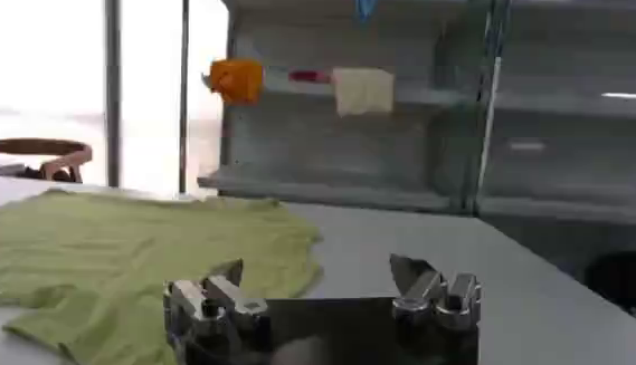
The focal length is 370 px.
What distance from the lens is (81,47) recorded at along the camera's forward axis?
186.9 cm

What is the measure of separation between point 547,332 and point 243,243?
33.9 cm

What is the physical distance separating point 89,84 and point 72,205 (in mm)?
1667

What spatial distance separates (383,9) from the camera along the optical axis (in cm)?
156.0

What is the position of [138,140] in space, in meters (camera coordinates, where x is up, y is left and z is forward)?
(0.223, 0.950, 1.930)

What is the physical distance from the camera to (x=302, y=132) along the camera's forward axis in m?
1.652

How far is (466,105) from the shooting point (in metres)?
1.203

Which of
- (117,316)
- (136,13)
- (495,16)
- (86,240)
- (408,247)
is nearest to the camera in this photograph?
(117,316)

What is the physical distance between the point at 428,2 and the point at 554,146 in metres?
0.831

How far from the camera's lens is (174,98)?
6.134ft

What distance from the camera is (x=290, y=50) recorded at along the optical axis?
5.310 ft

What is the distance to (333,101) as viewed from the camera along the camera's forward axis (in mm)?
1614

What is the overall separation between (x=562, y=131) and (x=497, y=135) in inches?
10.95

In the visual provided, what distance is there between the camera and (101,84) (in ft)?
6.225

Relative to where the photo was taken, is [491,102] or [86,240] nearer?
[86,240]

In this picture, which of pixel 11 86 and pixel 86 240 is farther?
pixel 11 86

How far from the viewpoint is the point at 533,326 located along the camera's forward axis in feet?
1.119

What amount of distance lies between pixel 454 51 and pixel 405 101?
28.7cm

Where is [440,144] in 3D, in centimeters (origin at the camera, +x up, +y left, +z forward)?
(14.4, -46.5, 141.5)

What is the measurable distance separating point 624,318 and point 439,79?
1232 millimetres

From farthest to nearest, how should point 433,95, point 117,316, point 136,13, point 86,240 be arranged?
point 136,13 > point 433,95 > point 86,240 > point 117,316

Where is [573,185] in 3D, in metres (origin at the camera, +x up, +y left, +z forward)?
(-0.015, -1.107, 1.610)
